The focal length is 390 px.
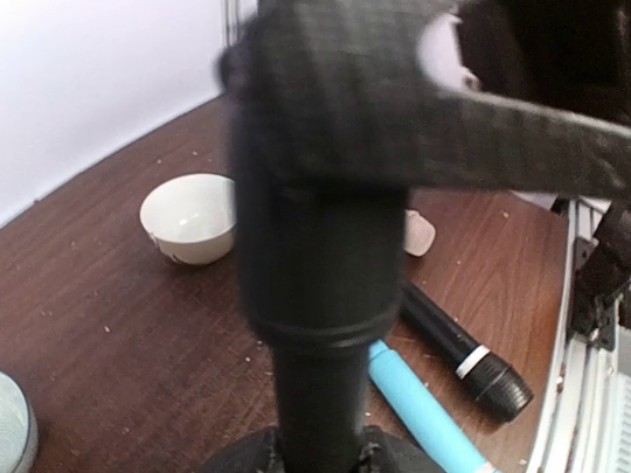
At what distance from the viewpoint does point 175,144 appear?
62.7 centimetres

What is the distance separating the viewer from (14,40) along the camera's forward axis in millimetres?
389

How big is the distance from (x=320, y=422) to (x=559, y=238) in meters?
0.572

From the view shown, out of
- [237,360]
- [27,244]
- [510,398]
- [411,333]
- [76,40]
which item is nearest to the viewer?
[510,398]

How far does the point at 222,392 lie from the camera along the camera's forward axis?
322mm

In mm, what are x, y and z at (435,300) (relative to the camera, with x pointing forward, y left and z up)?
(414, -131, -70)

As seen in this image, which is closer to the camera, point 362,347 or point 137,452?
point 362,347

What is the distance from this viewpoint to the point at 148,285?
1.326 ft

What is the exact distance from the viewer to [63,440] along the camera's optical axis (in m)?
0.265

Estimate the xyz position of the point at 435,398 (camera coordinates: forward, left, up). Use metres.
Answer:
(0.305, -0.102, -0.138)

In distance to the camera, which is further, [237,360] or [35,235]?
[35,235]

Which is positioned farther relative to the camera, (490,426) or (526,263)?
(526,263)

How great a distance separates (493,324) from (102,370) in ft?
1.330

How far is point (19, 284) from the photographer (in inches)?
15.13

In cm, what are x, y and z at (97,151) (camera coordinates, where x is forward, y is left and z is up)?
(59.5, 37.3, 14.7)

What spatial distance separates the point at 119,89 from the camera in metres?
0.587

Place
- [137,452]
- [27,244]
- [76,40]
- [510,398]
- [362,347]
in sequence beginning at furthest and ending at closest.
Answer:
[76,40] → [27,244] → [510,398] → [137,452] → [362,347]

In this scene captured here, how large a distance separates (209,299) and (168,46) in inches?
20.01

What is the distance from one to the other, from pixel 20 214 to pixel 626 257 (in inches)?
31.54

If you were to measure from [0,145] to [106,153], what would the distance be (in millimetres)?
196

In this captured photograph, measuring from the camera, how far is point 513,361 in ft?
1.177

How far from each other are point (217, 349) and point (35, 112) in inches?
17.84

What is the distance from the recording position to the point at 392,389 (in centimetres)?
31.2
